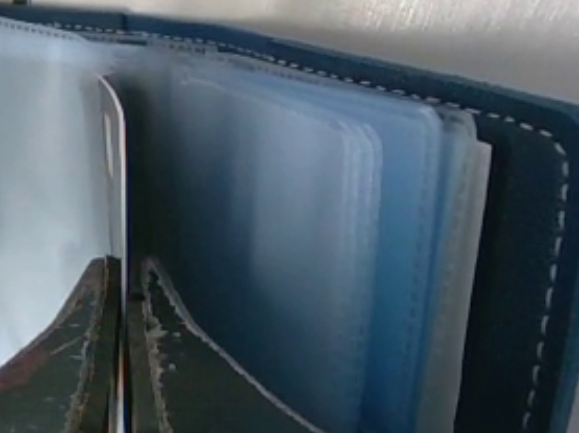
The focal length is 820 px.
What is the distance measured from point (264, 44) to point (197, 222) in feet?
0.107

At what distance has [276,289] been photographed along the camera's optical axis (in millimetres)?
134

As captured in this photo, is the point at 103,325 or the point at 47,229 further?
the point at 47,229

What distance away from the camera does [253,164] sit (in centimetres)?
13.3

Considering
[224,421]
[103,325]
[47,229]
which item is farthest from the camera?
[47,229]

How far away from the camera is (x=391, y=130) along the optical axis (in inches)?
4.64

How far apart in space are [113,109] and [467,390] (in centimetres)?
7.5

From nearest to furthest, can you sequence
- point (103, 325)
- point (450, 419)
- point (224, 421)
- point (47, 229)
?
point (224, 421), point (103, 325), point (450, 419), point (47, 229)

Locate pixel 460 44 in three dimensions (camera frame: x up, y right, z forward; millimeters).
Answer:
(24, 23, 118)

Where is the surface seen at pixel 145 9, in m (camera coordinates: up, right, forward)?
(0.039, -0.027, 0.151)

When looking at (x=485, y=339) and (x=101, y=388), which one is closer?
(x=101, y=388)

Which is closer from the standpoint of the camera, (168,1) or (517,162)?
(517,162)

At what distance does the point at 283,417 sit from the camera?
8.2cm

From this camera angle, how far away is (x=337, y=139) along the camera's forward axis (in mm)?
122

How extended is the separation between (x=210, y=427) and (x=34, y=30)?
0.109 m

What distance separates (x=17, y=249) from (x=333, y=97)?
0.095 m

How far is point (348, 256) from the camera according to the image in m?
0.124

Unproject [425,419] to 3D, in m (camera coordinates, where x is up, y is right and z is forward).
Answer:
(-0.029, 0.019, 0.126)

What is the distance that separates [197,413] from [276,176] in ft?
0.184

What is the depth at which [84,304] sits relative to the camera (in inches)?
4.43

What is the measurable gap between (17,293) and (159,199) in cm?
6.1

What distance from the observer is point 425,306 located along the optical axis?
0.122 meters

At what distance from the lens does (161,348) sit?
9.9 cm
